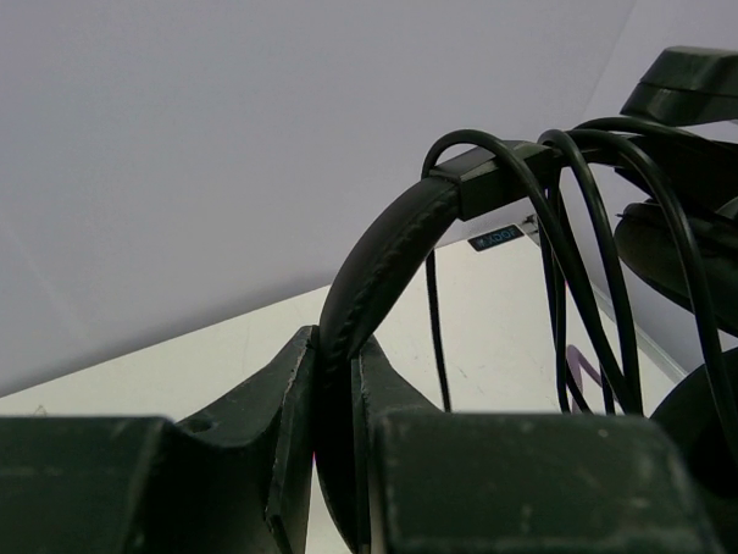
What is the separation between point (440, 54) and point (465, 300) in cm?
37.4

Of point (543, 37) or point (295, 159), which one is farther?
point (543, 37)

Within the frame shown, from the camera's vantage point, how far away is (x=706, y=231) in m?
0.12

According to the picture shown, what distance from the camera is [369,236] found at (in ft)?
0.39

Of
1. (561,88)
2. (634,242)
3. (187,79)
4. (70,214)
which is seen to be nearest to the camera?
(634,242)

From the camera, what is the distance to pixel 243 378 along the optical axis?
26.16 inches

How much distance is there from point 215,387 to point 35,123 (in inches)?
15.03

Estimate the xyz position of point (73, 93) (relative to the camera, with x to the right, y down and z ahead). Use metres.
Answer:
(-0.266, -0.166, 0.422)

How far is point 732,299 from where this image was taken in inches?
4.76

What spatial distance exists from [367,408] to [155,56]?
0.46 meters

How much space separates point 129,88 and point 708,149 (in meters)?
0.47

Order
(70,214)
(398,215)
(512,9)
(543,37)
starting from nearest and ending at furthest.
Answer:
(398,215)
(70,214)
(512,9)
(543,37)

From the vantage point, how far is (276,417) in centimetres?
7.9

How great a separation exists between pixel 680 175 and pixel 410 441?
4.76 inches

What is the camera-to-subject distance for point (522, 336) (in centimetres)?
74.4

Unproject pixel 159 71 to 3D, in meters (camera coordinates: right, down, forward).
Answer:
(-0.197, -0.193, 0.444)

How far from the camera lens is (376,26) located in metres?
0.52

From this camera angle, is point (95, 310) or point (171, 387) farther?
point (171, 387)

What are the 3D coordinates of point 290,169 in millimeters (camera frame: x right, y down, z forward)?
(-98, -134, 597)

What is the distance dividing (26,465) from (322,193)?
631 mm

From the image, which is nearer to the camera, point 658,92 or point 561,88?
point 658,92

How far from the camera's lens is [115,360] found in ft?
2.19

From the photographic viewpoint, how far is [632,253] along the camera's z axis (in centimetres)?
13.7
